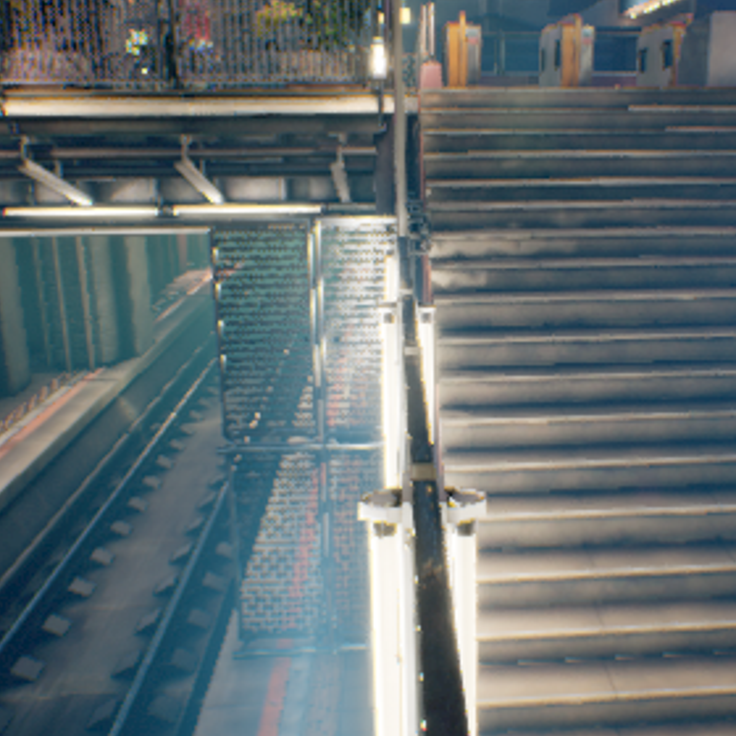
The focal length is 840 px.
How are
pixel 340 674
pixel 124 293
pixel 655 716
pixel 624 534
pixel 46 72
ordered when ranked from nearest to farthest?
pixel 655 716 < pixel 624 534 < pixel 340 674 < pixel 46 72 < pixel 124 293

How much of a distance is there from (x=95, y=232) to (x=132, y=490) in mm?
5829

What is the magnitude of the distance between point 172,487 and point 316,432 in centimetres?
909

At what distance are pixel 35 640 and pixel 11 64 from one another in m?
7.83

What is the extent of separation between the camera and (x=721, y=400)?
6.85 meters

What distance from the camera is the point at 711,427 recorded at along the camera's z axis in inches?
263

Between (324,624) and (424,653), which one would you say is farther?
(324,624)

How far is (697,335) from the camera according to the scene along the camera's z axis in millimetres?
7116

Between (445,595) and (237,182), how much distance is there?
1143cm

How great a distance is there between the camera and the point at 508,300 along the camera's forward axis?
7.45m

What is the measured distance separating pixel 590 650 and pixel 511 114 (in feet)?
20.0

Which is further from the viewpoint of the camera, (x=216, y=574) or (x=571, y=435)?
(x=216, y=574)

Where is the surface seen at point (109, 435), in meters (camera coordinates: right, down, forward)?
(-5.60, 1.44, 19.53)

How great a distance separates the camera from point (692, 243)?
797cm

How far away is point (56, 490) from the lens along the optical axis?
54.7 ft

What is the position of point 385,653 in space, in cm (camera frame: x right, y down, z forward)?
(6, 81, 246)

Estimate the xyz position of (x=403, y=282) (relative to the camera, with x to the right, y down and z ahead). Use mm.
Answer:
(240, -524, 5064)

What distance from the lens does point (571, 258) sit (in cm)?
797

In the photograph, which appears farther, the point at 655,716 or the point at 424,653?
the point at 655,716

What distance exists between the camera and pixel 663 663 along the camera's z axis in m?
5.58

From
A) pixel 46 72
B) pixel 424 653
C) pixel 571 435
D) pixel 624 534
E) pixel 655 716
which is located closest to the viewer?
pixel 424 653

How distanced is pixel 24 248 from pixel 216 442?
7468 millimetres

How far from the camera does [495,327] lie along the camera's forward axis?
7.54m
